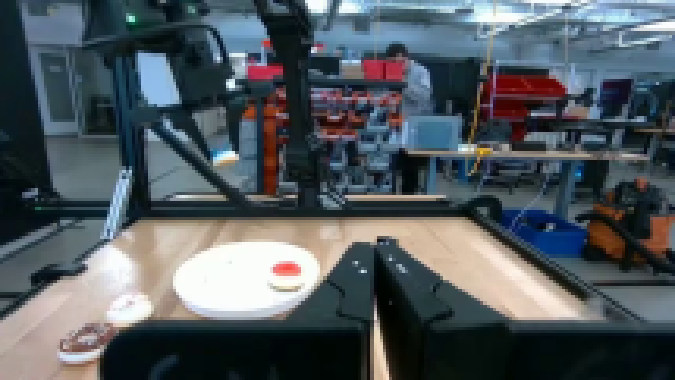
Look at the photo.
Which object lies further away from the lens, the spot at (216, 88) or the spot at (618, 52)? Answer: the spot at (618, 52)
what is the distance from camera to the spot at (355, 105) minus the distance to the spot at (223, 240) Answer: 1.84 meters
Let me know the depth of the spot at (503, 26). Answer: 4.55 meters
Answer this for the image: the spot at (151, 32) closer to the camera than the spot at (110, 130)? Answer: yes
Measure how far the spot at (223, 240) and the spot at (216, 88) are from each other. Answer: 0.30 meters
